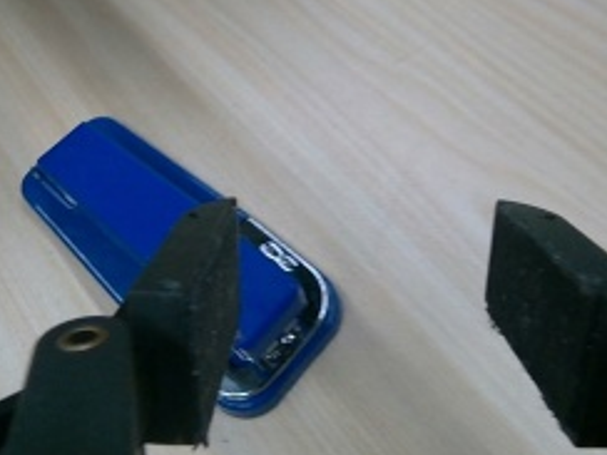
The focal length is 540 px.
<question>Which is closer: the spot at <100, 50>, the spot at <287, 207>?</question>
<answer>the spot at <287, 207></answer>
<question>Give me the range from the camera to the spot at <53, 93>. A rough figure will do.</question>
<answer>around 248 millimeters</answer>
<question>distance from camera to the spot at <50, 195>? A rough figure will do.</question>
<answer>around 211 millimeters</answer>
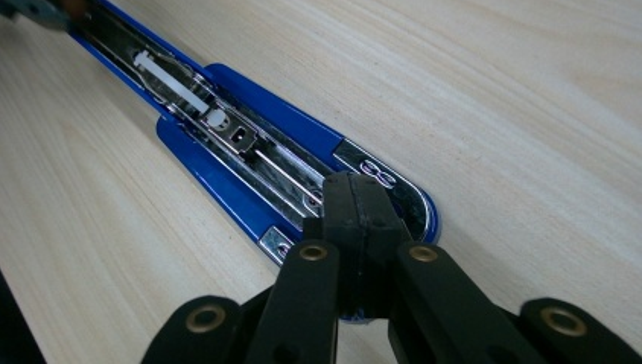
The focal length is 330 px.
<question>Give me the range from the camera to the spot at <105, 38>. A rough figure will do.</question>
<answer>around 162 millimeters</answer>
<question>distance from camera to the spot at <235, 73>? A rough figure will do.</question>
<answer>around 158 millimeters</answer>
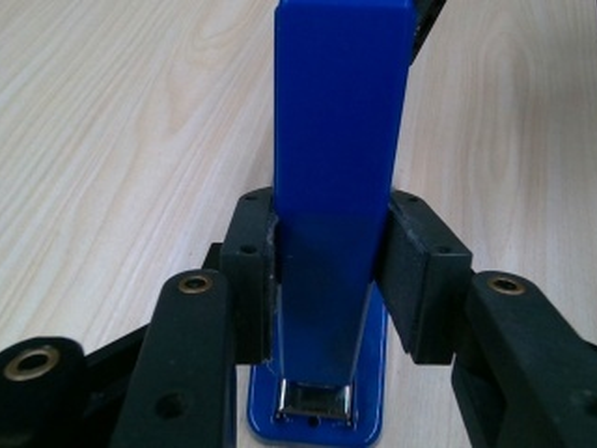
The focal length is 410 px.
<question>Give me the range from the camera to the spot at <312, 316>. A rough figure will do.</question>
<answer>around 103 millimeters</answer>
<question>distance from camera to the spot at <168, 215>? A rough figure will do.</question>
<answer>around 202 millimeters</answer>
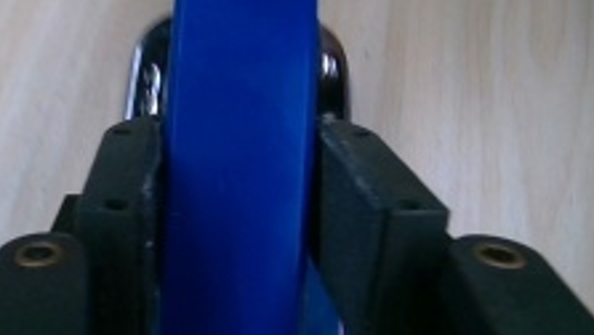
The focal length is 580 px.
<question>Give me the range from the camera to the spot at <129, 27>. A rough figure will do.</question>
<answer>around 165 millimeters</answer>
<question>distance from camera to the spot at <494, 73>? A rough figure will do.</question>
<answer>around 171 millimeters</answer>
